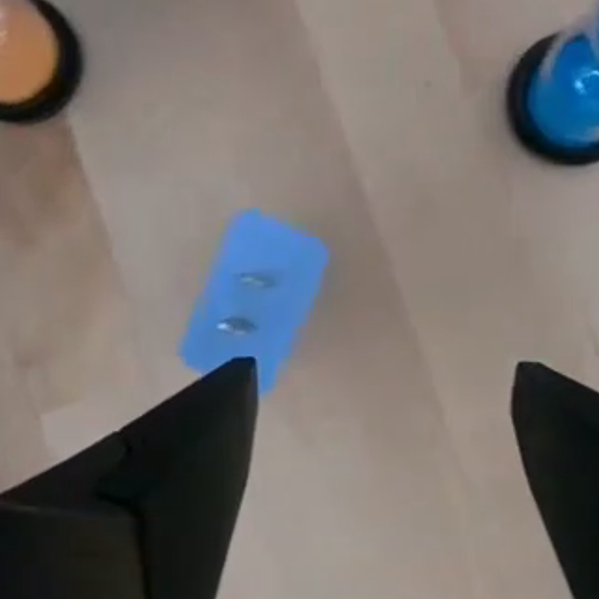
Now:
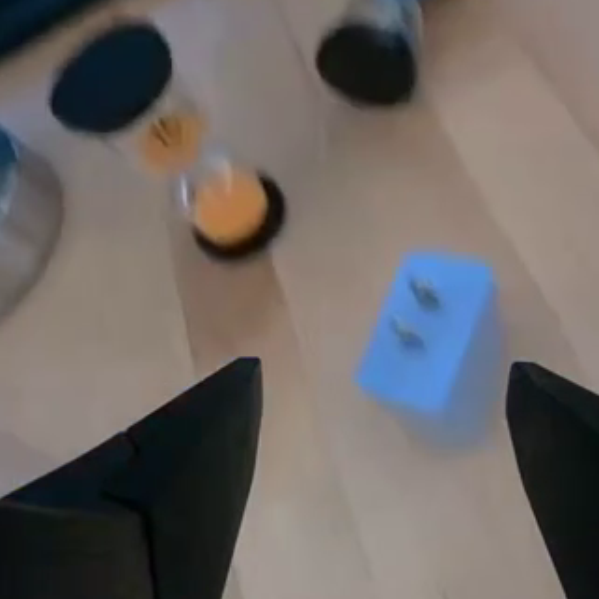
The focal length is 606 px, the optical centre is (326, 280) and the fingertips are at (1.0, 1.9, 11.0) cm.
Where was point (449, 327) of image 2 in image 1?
[282, 311]
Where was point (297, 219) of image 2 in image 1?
[100, 66]
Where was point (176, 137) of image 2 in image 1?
out of view
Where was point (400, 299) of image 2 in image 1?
[230, 281]
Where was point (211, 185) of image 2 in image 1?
out of view
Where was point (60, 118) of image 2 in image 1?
out of view
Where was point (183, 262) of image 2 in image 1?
out of view
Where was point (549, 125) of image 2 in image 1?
[408, 3]
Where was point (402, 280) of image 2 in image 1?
[234, 251]
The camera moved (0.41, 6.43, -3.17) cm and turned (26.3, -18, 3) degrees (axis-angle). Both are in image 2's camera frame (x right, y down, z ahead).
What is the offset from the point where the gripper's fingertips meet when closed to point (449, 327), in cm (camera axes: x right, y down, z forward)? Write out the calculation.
Match in image 1: (282, 311)
Lens distortion: small
Without the rotation = (282, 311) rotated by (-26.3, 18, -3) degrees = (497, 625)
Parallax in y = 625 - 327 = 298 px
Pixels from centre = 625 - 280 = 345 px
Depth = (focal length · move down - pixels from centre · move ahead) / parallax = (606 · 6.43 - 345 · (-3.17)) / 298 = (3896.58 - (-1093.65)) / 298 = 4990.23 / 298 = 16.7 cm
Right of the camera = (x - centre x) · depth / focal length = (449 - 326) · 16.7 / 606 = 3.4 cm
Down from the camera = (y - centre y) · depth / focal length = (327 - 280) · 16.7 / 606 = 1.3 cm
Offset = (right, down, depth) - fingertips = (3.4, 1.3, 16.7) - (1.0, 1.9, 11.0) = (2.4, -0.6, 5.7) cm
Between the fingers? no
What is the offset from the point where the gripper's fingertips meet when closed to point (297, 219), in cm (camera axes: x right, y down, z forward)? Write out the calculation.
Match in image 1: (100, 66)
Lens distortion: small
Without the rotation = (100, 66) rotated by (-26.3, 18, -3) degrees = (306, 365)
Parallax in y = 365 - 219 = 146 px
Pixels from centre = 365 - 280 = 85 px
Depth = (focal length · move down - pixels from centre · move ahead) / parallax = (606 · 6.43 - 85 · (-3.17)) / 146 = (3896.58 - (-269.45)) / 146 = 4166.03 / 146 = 28.5 cm
Right of the camera = (x - centre x) · depth / focal length = (297 - 326) · 28.5 / 606 = -1.4 cm
Down from the camera = (y - centre y) · depth / focal length = (219 - 280) · 28.5 / 606 = -2.9 cm
Offset = (right, down, depth) - fingertips = (-1.4, -2.9, 28.5) - (1.0, 1.9, 11.0) = (-2.4, -4.8, 17.5) cm
Between the fingers? no
